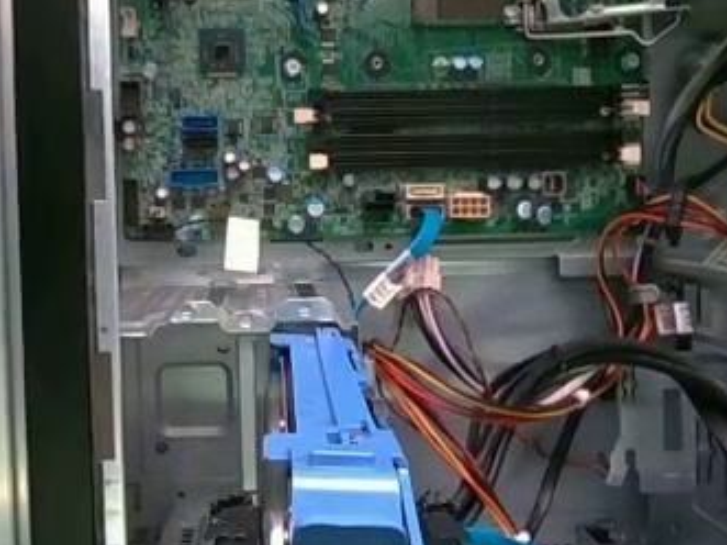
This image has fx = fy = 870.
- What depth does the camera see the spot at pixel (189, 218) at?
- 39.1 cm.
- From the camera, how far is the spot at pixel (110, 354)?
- 24.9 cm.
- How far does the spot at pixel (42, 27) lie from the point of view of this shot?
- 23.2 cm.
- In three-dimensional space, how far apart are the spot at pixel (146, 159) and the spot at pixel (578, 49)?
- 20.6 cm.
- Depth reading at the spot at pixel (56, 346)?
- 23.9 cm.
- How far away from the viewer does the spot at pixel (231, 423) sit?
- 41.8 cm.
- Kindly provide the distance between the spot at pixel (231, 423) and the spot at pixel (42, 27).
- 23.5 cm.
